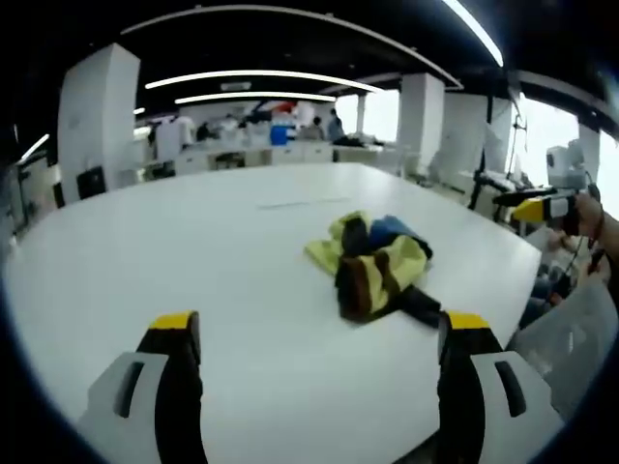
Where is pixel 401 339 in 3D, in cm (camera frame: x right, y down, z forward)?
(9.8, 13.1, 19.9)

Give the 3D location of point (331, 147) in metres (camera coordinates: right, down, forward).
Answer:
(0.179, -1.032, 2.521)

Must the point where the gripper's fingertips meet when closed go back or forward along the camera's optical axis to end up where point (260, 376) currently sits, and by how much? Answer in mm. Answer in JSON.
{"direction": "forward", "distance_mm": 31}

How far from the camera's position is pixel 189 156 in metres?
1.83

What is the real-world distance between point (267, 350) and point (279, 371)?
0.095 feet

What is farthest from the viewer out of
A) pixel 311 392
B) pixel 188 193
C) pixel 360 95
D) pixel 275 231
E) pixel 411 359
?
pixel 360 95

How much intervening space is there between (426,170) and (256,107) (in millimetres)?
5224

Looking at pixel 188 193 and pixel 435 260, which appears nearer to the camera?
pixel 435 260

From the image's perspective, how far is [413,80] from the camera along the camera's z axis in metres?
3.28

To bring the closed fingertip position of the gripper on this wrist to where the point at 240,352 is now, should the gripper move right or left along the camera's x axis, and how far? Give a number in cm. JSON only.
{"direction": "left", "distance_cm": 7.9}

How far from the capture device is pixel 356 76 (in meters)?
4.43

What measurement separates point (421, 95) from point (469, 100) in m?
1.33

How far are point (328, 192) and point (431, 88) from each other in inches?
175.64

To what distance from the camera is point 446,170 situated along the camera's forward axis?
399.3cm

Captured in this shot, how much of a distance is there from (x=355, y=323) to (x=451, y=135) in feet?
16.92

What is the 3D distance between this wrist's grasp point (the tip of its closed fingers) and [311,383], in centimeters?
10.2

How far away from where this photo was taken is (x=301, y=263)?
1.082 feet

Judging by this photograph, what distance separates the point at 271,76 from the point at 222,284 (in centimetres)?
626.9

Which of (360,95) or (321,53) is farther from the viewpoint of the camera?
(360,95)

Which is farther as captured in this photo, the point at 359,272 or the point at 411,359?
the point at 359,272

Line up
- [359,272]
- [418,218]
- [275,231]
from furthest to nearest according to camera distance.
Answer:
[418,218]
[275,231]
[359,272]

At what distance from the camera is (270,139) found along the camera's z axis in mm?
2339

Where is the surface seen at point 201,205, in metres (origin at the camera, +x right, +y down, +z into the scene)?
(-0.342, -0.064, 0.538)

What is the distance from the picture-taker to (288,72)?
387.4 centimetres

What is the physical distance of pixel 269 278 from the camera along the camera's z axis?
0.29 metres

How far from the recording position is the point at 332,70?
4.11 meters

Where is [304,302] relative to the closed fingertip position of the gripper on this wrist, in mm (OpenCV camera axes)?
(-15, 47, 130)
